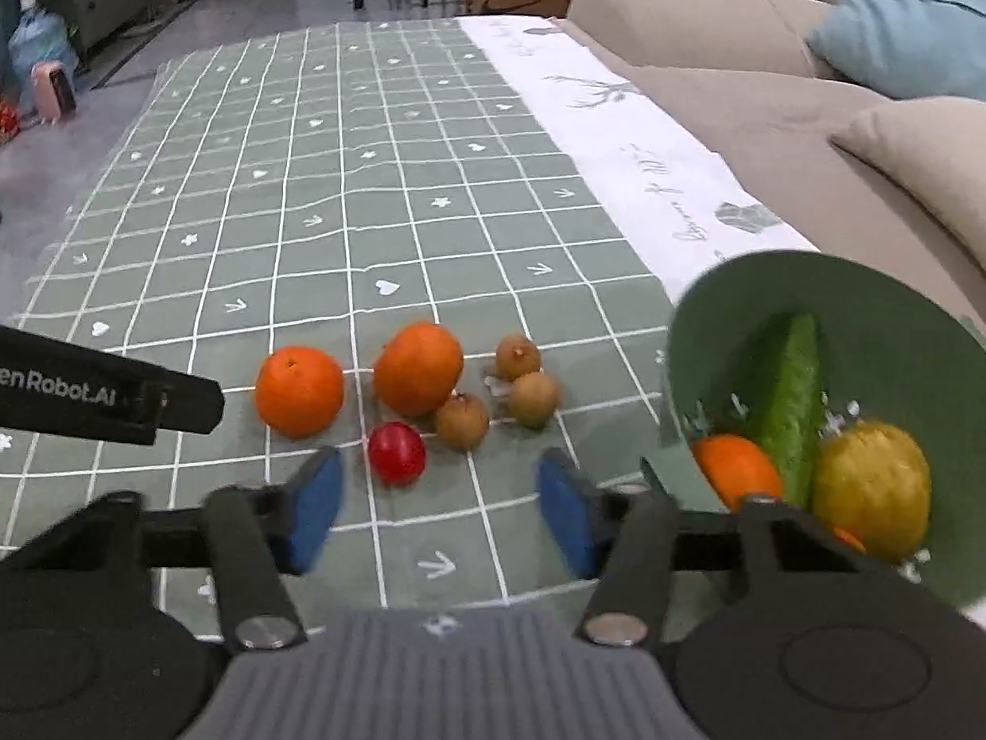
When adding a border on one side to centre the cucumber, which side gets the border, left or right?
right

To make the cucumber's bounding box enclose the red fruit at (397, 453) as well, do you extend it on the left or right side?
left

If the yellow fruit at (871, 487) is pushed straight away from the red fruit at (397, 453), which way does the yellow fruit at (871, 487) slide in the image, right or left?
right

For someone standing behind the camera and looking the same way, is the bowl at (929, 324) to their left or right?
right

